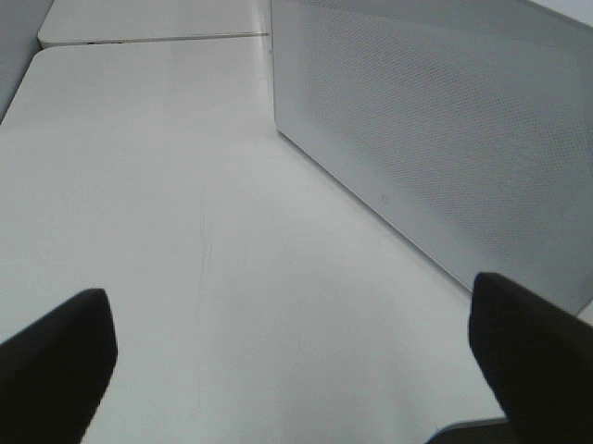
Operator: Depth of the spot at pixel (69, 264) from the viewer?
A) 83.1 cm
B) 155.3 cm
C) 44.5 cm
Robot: C) 44.5 cm
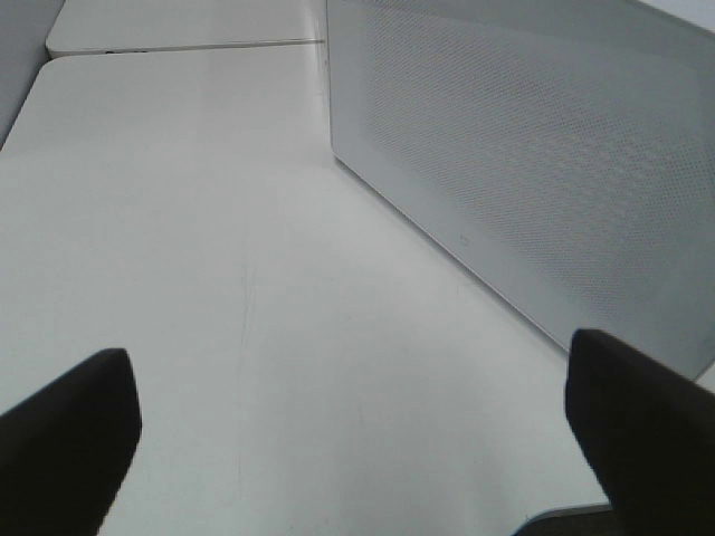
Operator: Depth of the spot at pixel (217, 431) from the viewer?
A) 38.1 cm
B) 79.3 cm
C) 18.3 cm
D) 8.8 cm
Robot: A) 38.1 cm
